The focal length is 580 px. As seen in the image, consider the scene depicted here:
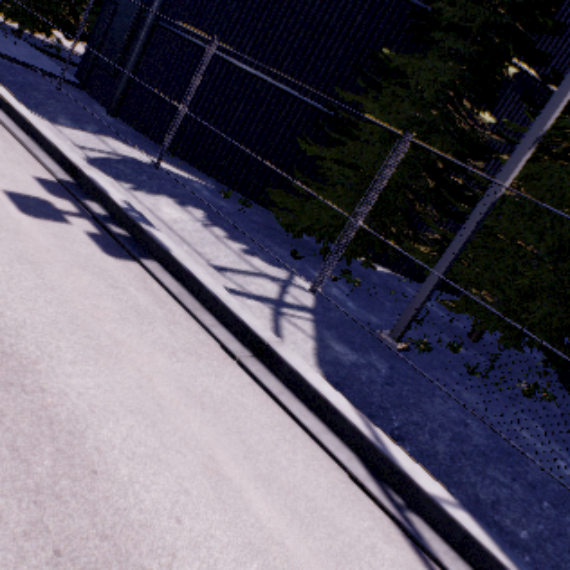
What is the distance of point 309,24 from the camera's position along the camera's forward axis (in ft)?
48.3

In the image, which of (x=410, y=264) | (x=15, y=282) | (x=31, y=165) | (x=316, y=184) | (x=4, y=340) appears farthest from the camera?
(x=410, y=264)

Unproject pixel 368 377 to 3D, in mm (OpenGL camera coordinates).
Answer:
(1134, -1335, -8556)

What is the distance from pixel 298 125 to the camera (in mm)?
15282

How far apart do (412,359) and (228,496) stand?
245 inches

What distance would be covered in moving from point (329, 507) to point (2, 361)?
10.0 ft

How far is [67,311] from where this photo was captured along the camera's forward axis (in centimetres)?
563

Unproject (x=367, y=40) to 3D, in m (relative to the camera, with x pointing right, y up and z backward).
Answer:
(1.91, 6.03, -14.70)

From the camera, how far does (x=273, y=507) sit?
15.4 ft

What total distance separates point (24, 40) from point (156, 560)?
22.3 metres

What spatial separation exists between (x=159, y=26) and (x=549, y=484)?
14.6m

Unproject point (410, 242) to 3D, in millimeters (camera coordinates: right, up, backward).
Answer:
(2754, 968, -13810)

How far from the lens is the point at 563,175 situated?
12.0m

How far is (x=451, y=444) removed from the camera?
7919 mm

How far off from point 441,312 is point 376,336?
590 centimetres

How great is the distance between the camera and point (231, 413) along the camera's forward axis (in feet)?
18.5

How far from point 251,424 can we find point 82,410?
1.82m

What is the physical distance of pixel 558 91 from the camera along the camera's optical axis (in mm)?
9186

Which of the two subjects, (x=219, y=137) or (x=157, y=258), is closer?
(x=157, y=258)

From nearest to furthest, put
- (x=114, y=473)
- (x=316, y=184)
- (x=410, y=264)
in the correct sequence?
1. (x=114, y=473)
2. (x=316, y=184)
3. (x=410, y=264)

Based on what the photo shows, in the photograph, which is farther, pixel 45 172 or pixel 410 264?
pixel 410 264

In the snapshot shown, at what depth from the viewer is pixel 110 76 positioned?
1734 cm
